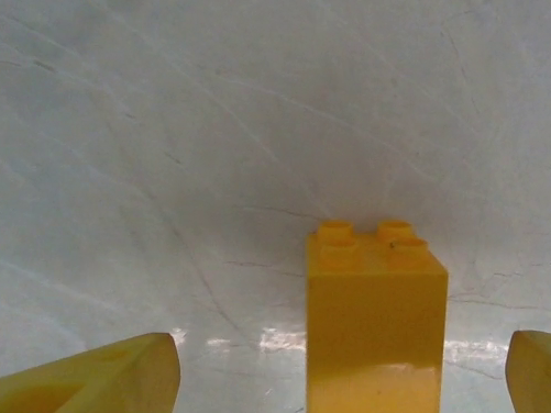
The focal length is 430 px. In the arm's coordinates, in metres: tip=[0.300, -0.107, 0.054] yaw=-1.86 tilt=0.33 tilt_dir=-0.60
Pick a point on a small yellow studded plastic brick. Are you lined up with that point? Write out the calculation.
Small yellow studded plastic brick: at (376, 323)
Where the gripper would land: (340, 350)
Gap right in the image ≈ 0.009 m
Gap up in the image ≈ 0.006 m
Image right, in the arm's axes = (cos(yaw), sin(yaw)) = (cos(-1.86), sin(-1.86)) = (-0.285, -0.958)
Image up, in the arm's axes = (-sin(yaw), cos(yaw)) = (0.958, -0.285)
Move = gap right · image right + gap up · image up = 0.009 · (-0.285, -0.958) + 0.006 · (0.958, -0.285) = (0.003, -0.010) m
Target = tip + move = (0.300, -0.107) + (0.003, -0.010) = (0.303, -0.117) m
Length of the move = √(0.003² + (-0.010)²) = 0.010 m
Lined up (within 0.02 m)? 0.010 < 0.02, so yes
